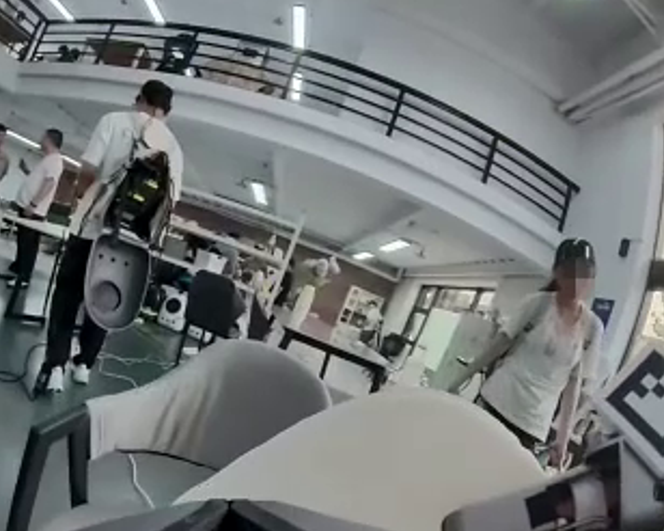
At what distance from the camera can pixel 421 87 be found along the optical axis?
416.6 cm

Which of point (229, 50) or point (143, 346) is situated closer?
point (143, 346)

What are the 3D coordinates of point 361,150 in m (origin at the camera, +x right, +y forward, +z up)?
(0.340, 3.671, 1.242)

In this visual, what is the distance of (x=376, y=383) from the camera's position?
1.581m

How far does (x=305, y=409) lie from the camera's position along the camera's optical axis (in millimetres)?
557

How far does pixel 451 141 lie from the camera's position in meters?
4.080

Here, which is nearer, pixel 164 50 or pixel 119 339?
pixel 119 339

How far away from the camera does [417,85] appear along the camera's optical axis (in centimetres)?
416.2

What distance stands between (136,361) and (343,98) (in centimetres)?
370.2

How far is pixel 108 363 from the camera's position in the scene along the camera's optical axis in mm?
1698

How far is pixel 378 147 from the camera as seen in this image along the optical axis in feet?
11.773

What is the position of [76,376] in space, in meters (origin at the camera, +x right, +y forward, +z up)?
(-1.365, 1.325, -0.565)

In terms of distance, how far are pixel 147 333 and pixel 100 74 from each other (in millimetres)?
3335

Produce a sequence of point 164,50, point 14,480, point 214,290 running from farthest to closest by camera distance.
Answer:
point 164,50, point 214,290, point 14,480

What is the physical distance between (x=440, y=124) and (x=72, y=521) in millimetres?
4698

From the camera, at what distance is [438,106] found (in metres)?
4.069

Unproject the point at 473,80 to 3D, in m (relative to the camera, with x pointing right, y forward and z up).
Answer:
(1.912, 4.257, 2.403)

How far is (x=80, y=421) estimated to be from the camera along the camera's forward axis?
332 mm

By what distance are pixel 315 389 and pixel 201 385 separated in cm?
21.6

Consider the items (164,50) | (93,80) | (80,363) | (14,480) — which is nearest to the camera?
(14,480)

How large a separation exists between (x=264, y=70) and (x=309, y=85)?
56.6 centimetres

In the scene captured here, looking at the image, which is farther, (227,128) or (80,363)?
(227,128)

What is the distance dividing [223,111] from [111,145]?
8.238ft
